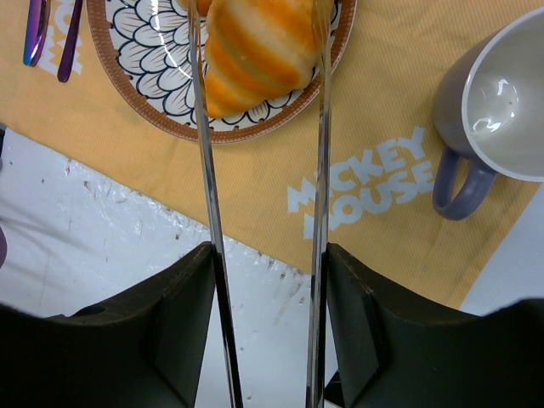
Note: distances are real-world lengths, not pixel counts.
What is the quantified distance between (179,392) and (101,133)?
0.289 meters

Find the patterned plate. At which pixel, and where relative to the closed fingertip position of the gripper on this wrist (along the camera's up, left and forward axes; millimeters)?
[157,64], offset (138, 94, 132)

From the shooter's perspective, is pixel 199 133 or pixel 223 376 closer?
pixel 199 133

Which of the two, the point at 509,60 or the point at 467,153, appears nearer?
the point at 467,153

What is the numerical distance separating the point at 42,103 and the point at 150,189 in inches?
5.42

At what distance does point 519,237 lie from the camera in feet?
0.876

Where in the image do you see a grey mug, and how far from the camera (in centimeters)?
[497, 110], 24.3 centimeters

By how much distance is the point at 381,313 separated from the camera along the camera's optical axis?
0.072 meters

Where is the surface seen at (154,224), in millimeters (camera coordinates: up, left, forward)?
(-22, 114, 333)

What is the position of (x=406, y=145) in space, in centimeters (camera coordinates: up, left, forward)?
(4.5, -11.0, 26.6)

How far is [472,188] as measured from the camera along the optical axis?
0.187m

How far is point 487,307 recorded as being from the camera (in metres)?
0.284

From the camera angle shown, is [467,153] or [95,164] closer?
[467,153]

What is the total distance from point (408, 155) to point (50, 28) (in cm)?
33.8

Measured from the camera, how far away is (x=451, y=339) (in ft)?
0.145

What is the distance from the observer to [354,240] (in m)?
0.295

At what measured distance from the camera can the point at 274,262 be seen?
0.316m

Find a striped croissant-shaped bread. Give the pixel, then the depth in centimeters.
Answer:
[259, 47], 20.7 centimeters

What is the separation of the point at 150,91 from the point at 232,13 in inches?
4.31

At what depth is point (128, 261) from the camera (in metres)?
0.349
